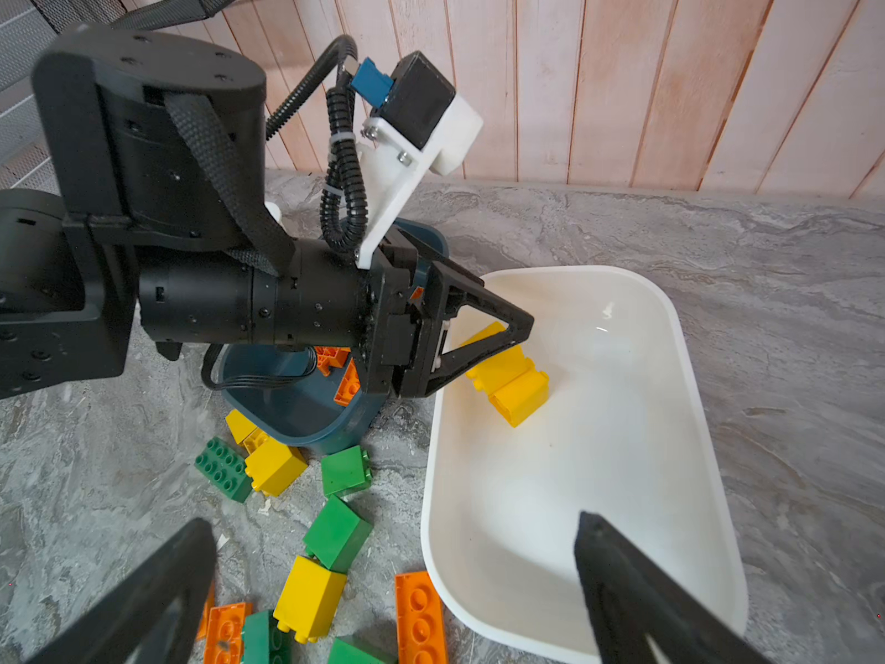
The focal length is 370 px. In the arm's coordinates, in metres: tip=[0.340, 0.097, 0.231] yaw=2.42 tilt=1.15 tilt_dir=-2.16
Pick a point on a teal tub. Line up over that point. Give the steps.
Teal tub: pixel (299, 419)
Going straight down, the gripper lands at: (469, 592)
Error right in the image ≈ -0.158 m
Error up in the image ≈ 0.146 m
Image right, in the arm's axes = (cos(yaw), sin(yaw)) = (cos(2.42), sin(2.42)) = (-0.751, 0.661)
Image up, in the arm's axes = (-sin(yaw), cos(yaw)) = (-0.661, -0.751)
Move = error right × image right + error up × image up = -0.158 × (-0.751, 0.661) + 0.146 × (-0.661, -0.751) = (0.022, -0.214) m
Target = tip + move = (0.340, 0.097) + (0.022, -0.214) = (0.362, -0.117) m
Length of the move = √(0.022² + (-0.214)²) = 0.215 m
Already lined up (within 0.02 m)? 0.215 ≥ 0.02, so no
